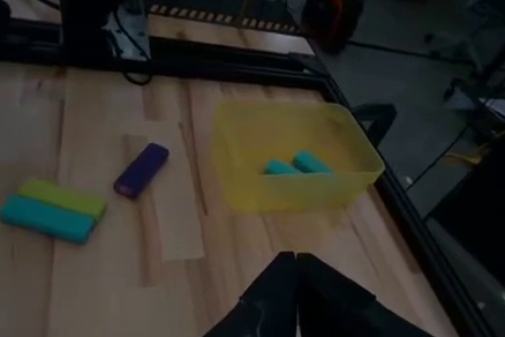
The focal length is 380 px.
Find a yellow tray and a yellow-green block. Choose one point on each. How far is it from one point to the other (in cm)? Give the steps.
Yellow tray: pixel (263, 129), depth ≈ 48.9 cm
Yellow-green block: pixel (70, 199), depth ≈ 34.8 cm
Gap across the image ≈ 20.3 cm
Depth gap = 48.9 − 34.8 = 14.1 cm
Straight-line distance = √(gap across the image² + depth gap²) = √(20.3² + 14.1²) = 24.7 cm
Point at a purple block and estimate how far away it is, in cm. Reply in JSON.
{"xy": [140, 172], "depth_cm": 39.5}
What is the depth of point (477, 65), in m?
3.070
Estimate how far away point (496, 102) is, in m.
2.558
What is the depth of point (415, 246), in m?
0.451
